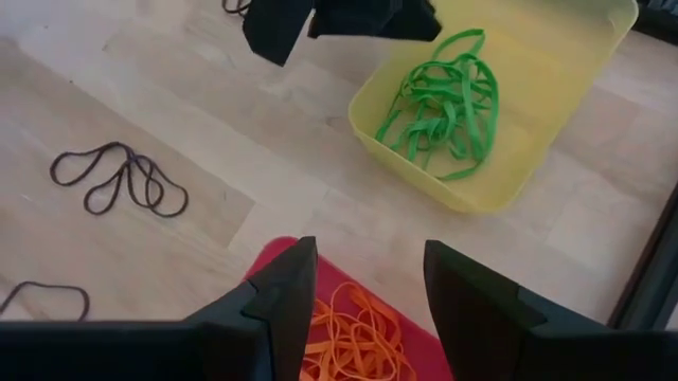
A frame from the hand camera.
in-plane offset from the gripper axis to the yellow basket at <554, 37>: 6.8 inches to the right, then 3.1 inches up.
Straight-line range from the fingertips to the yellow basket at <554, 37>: 11.6 inches.
